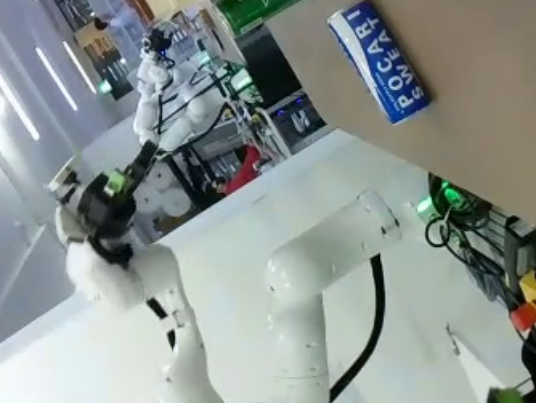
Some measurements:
Input: If the wrist camera were aimed at the green can at (257,0), which way should it pan to aim at the blue can at (360,29), left or right? Answer in JSON.
Output: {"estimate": "right"}
Input: Which side of the blue can at (360,29), left or right from the camera's view, can a gripper come in from sideways with no risk of bumping the green can at (257,0)? Answer in JSON.
Output: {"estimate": "right"}
